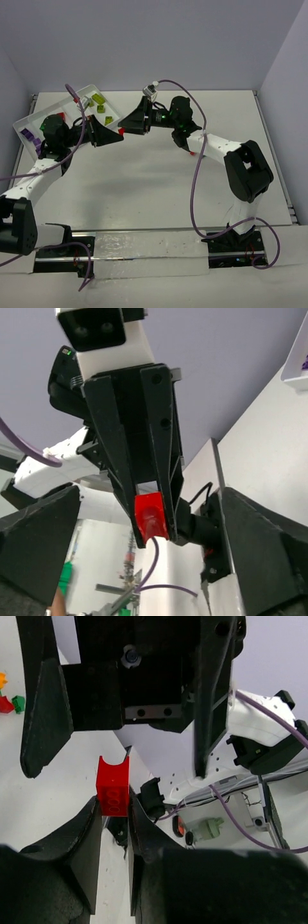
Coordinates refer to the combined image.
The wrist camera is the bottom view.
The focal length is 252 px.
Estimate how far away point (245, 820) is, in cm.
90.7
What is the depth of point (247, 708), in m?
0.346
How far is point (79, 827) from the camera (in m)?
0.095
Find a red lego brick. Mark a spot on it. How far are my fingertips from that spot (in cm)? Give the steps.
Where the fingertips would meet: pixel (115, 801), depth ~ 14.9 cm
Red lego brick: pixel (113, 786), depth ~ 12.1 cm
Ahead = object depth - fingertip depth = 12.1 - 14.9 = -2.8 cm
Right of the fingertips ~ 0.0 cm
Down from the fingertips ~ -1.1 cm
Straight-line distance = sqrt(ahead**2 + right**2 + down**2) = sqrt((-2.8)**2 + 0.0**2 + (-1.1)**2) = 3.0 cm
